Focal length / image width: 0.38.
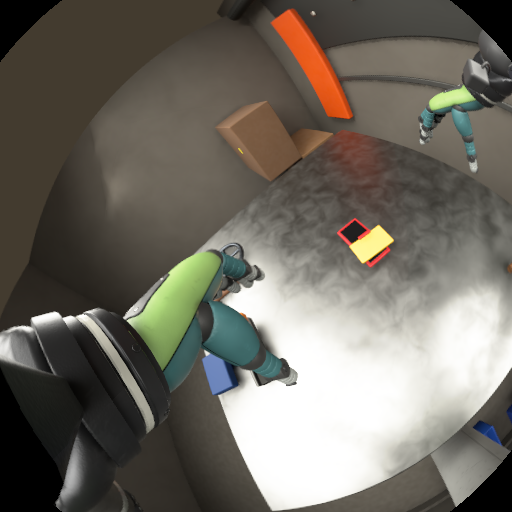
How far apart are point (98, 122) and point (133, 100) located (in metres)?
0.312

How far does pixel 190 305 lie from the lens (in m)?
0.087

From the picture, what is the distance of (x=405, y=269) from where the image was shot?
1.173 feet

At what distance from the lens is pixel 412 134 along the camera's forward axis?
28.14 inches

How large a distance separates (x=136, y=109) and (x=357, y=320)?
1725mm

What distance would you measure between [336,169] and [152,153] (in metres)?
1.317

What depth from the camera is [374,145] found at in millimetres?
593

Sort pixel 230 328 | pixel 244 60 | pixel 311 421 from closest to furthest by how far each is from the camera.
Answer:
pixel 230 328
pixel 311 421
pixel 244 60

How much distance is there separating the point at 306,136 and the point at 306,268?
53.64 inches

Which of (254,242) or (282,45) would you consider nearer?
(254,242)

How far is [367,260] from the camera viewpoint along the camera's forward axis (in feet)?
1.355

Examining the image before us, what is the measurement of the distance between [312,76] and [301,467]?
6.205ft

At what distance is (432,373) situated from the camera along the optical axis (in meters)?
0.216

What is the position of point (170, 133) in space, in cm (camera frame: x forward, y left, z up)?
(116.2, 64.7, 92.7)

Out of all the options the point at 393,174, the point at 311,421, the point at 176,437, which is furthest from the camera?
the point at 176,437

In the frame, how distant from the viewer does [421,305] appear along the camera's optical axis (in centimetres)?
29.9

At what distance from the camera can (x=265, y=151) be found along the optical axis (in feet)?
3.661

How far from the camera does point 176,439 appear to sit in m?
1.213

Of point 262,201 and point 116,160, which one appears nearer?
point 262,201

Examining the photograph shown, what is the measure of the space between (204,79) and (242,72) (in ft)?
1.004

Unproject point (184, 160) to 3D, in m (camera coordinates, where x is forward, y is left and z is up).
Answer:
(1.341, 0.569, 0.760)

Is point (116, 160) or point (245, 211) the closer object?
point (245, 211)

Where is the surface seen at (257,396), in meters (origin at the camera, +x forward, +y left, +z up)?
(0.401, -0.004, -0.356)
